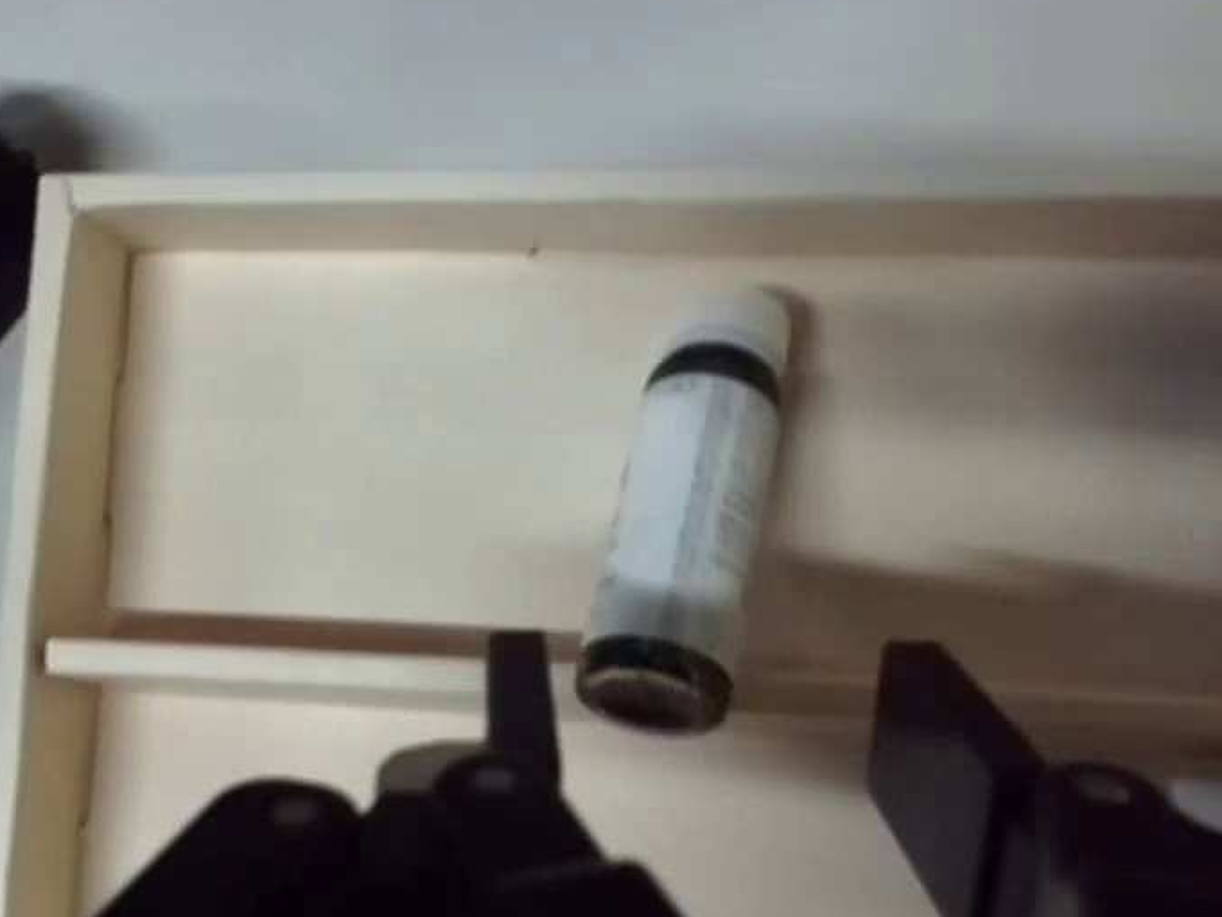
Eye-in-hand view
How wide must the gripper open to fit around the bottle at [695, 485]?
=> approximately 0.9 inches
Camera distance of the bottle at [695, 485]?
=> approximately 8.5 inches
